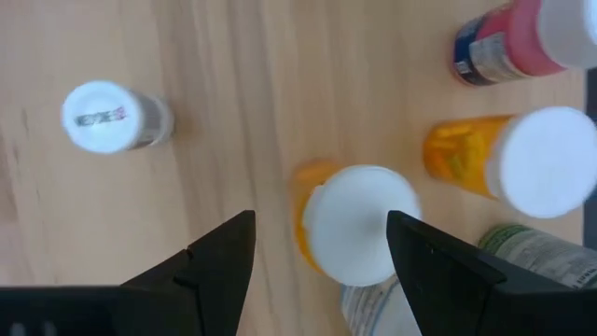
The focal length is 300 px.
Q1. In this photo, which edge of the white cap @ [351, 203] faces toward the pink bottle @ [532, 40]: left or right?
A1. Right

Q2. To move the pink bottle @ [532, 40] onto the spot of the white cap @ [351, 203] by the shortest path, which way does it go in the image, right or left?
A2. Left

